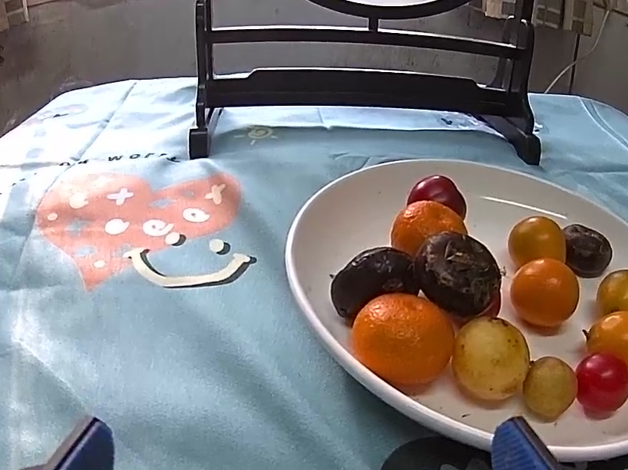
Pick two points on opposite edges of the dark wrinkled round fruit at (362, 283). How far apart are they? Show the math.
Real size ~ 4.1 cm
Edges: (331, 296), (412, 264)
Size in the image = sqrt((412 - 331)**2 + (296 - 264)**2) = 87 px
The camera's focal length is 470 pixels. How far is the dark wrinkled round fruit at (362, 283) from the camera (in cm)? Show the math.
Distance = focal length * real size / size in the image = 470 * 4.1 / 87 = 22.1 cm
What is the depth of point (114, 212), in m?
0.320
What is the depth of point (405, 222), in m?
0.258
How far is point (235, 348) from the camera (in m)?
0.231
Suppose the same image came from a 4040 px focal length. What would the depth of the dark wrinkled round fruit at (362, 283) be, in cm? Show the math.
Distance = focal length * real size / size in the image = 4040 * 4.1 / 87 = 190.4 cm
